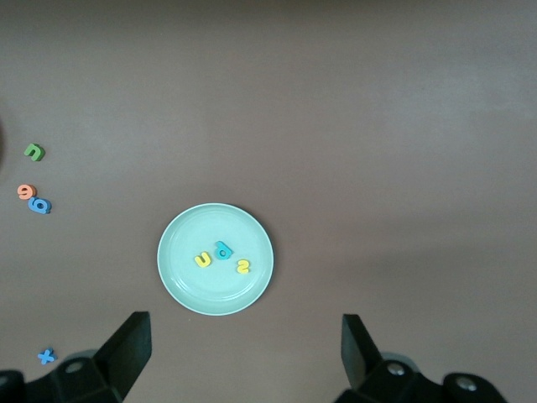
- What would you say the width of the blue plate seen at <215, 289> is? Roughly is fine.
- about 20 cm
